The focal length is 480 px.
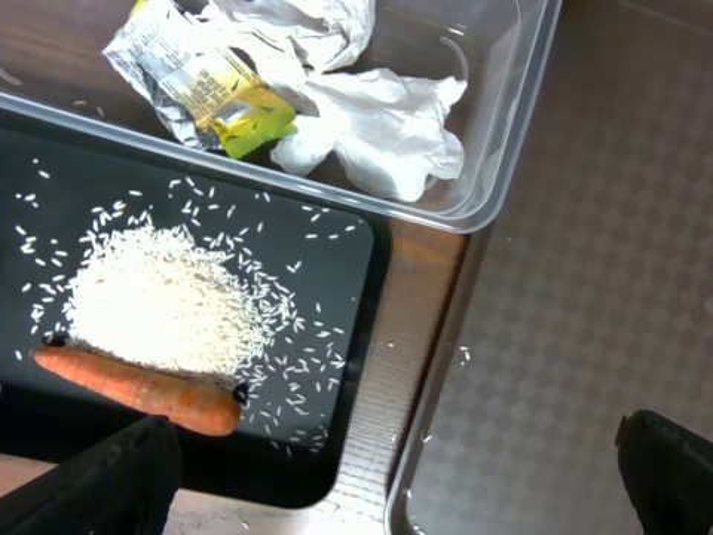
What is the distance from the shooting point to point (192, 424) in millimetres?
297

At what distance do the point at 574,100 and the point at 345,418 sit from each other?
25.2 cm

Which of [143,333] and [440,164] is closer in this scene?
[440,164]

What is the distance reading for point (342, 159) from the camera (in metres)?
0.294

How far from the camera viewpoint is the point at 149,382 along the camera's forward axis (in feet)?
0.994

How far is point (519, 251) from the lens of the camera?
0.305 m

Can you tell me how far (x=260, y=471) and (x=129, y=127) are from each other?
0.762 ft

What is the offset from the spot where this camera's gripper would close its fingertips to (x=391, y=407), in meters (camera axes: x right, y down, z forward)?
(0.017, 0.059, 0.225)

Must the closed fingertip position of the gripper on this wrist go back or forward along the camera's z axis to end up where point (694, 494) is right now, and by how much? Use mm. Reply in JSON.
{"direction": "back", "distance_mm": 26}

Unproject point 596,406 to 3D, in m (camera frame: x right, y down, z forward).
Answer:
(0.163, 0.094, 0.314)

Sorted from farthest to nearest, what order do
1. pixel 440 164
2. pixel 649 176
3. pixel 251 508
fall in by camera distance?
pixel 251 508 → pixel 649 176 → pixel 440 164

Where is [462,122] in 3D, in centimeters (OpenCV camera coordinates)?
(6.6, -8.9, 29.3)

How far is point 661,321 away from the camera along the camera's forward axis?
0.307m

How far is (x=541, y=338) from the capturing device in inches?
12.23

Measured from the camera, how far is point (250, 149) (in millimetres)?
260

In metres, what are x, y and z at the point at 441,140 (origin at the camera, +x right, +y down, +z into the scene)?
(0.045, -0.067, 0.250)

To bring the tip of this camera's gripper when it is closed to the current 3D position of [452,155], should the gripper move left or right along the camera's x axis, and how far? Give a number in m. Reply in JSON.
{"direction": "right", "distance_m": 0.044}

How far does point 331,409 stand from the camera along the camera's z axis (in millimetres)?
319

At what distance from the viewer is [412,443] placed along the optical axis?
0.320 meters

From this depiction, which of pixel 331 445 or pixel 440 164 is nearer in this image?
pixel 440 164

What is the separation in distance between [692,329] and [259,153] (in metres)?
0.304

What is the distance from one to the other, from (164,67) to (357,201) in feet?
0.511

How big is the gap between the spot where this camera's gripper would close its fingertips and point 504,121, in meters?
0.169

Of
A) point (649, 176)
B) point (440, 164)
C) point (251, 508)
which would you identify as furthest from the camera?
point (251, 508)

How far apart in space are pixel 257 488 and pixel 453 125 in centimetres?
26.0

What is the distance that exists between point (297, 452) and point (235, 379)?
0.209 ft
